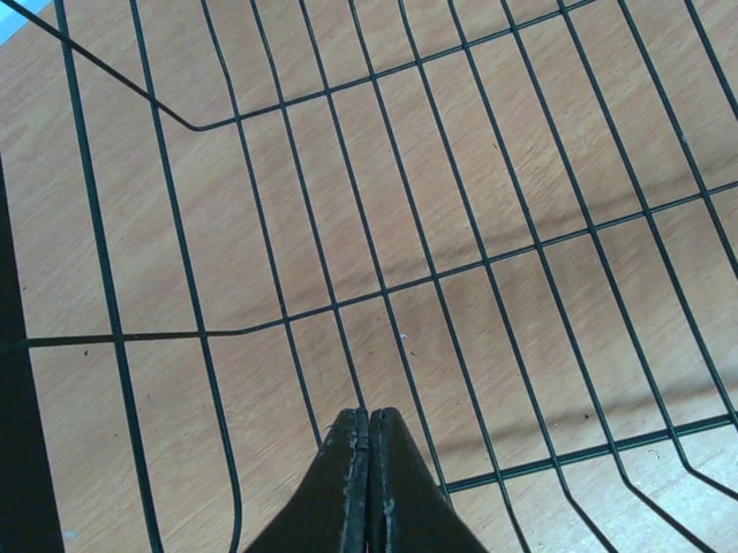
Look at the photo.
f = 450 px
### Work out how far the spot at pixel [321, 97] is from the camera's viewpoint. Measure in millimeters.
Roughly 270 mm.

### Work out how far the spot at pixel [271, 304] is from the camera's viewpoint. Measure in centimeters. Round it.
I'd estimate 26 cm.

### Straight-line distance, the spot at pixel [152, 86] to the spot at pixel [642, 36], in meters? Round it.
About 0.29 m, straight-line.

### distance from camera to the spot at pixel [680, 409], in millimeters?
Estimated at 218 mm.

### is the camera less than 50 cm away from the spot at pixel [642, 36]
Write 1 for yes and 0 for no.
1

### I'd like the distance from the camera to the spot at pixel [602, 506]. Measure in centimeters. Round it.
It's roughly 22 cm from the lens.

